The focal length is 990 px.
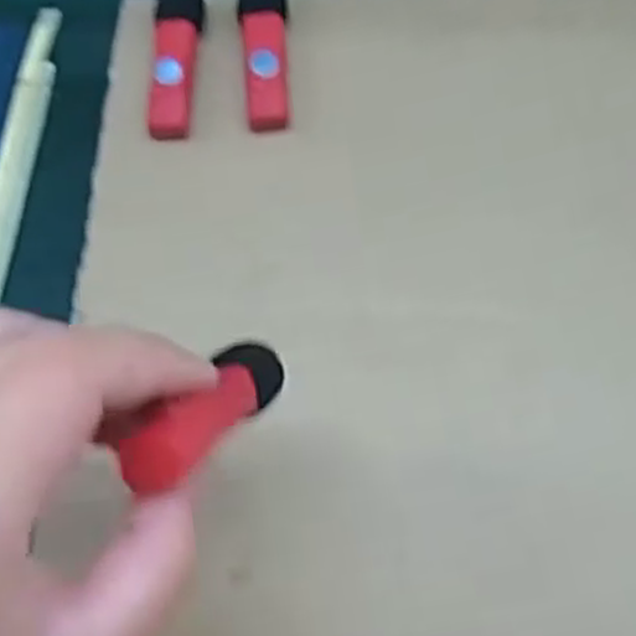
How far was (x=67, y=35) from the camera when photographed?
49.7 cm

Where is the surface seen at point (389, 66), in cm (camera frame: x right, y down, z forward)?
(2.7, -9.3, 36.2)

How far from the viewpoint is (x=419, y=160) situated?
0.350m

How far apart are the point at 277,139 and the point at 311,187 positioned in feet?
0.077

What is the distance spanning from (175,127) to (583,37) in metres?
0.153

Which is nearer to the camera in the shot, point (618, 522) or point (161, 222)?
point (618, 522)

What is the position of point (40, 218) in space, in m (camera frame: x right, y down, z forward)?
(-0.131, -0.047, 0.456)

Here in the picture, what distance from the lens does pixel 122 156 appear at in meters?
0.360

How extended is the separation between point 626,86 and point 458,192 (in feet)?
0.236

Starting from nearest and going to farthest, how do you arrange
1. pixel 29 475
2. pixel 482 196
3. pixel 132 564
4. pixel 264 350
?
pixel 29 475
pixel 132 564
pixel 264 350
pixel 482 196

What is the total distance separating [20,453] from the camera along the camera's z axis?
179mm

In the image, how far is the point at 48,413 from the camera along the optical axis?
0.183 metres

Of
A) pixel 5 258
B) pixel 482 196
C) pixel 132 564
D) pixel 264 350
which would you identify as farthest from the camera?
pixel 5 258

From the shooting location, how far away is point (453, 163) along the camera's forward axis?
34.7cm

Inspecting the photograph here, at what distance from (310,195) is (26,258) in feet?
0.535

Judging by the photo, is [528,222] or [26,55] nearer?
[528,222]

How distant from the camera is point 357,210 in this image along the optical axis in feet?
1.153

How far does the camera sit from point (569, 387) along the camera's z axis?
0.326m

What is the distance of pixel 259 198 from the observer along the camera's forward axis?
355 mm

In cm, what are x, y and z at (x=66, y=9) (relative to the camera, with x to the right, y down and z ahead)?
(-13.3, -16.3, 50.6)

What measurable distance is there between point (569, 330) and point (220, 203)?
5.07 inches

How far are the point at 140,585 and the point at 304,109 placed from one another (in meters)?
0.205

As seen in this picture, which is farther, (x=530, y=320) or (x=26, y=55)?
(x=26, y=55)
